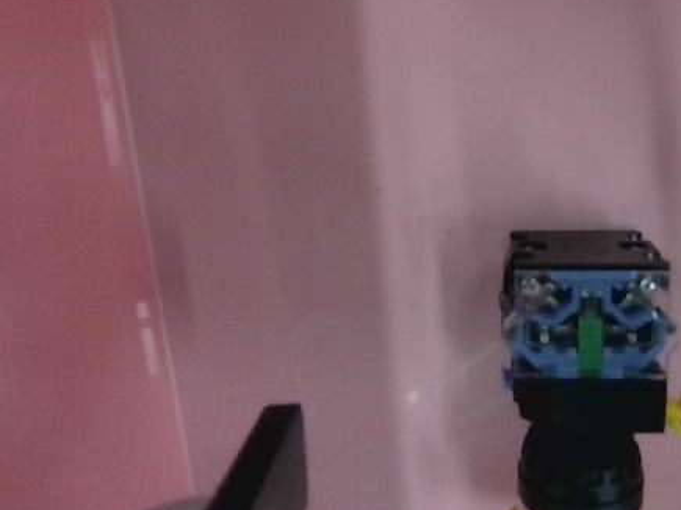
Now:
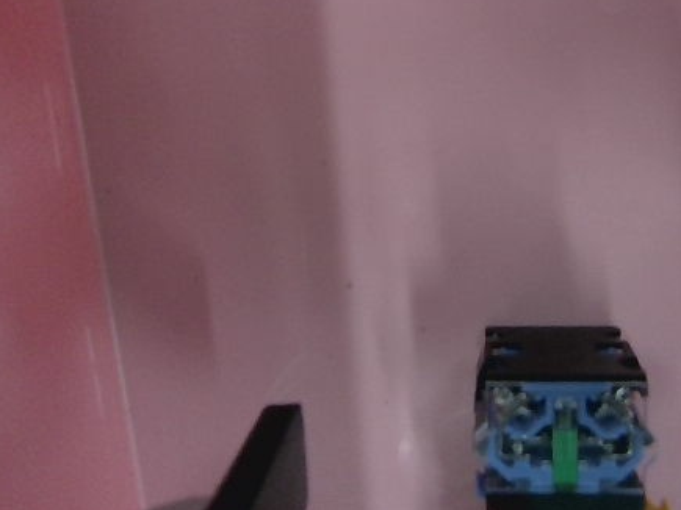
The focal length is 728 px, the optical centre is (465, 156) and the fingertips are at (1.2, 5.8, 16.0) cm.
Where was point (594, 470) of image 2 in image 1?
[618, 357]
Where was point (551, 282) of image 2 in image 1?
[573, 187]
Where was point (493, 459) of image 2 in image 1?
[521, 346]
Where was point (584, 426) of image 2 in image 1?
[609, 315]
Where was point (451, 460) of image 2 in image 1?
[477, 362]
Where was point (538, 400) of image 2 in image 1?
[565, 289]
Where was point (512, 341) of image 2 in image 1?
[537, 241]
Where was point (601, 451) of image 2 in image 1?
[626, 339]
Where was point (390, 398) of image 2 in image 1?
[418, 298]
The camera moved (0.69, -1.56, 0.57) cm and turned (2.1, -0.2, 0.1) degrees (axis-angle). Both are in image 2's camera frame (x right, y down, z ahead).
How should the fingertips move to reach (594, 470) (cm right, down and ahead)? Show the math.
In image 1: (618, 357)
Lens distortion: small
With the camera's turn undone = (618, 357) rotated by (-2.1, 0.2, -0.1) degrees = (623, 386)
Disparity in y = 386 - 470 = -84 px
Pixels from centre = 386 - 156 = 230 px
Depth = (focal length × move down - pixels from centre × move ahead) / disparity = (728 × (-1.56) - 230 × 0.57) / (-84) = (-1135.68 - 131.1) / (-84) = -1266.78 / (-84) = 15.1 cm
Right of the camera = (x - centre x) × depth / focal length = (594 - 465) × 15.1 / 728 = 2.7 cm
Down from the camera = (y - centre y) × depth / focal length = (470 - 156) × 15.1 / 728 = 6.5 cm
From the fingertips = (right, down, depth) - fingertips = (2.7, 6.5, 15.1) - (1.2, 5.8, 16.0) = (1.5, 0.7, -0.9) cm
Would closing now pinch that exact spot? yes
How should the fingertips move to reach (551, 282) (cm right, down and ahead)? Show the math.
In image 1: (573, 187)
Lens distortion: small
With the camera's turn undone = (573, 187) rotated by (-2.1, 0.2, -0.1) degrees = (576, 214)
Disparity in y = 214 - 282 = -68 px
Pixels from centre = 214 - 156 = 58 px
Depth = (focal length × move down - pixels from centre × move ahead) / disparity = (728 × (-1.56) - 58 × 0.57) / (-68) = (-1135.68 - 33.06) / (-68) = -1168.74 / (-68) = 17.2 cm
Right of the camera = (x - centre x) × depth / focal length = (551 - 465) × 17.2 / 728 = 2.0 cm
Down from the camera = (y - centre y) × depth / focal length = (282 - 156) × 17.2 / 728 = 3.0 cm
From the fingertips = (right, down, depth) - fingertips = (2.0, 3.0, 17.2) - (1.2, 5.8, 16.0) = (0.8, -2.8, 1.2) cm
Would closing now pinch that exact spot? no
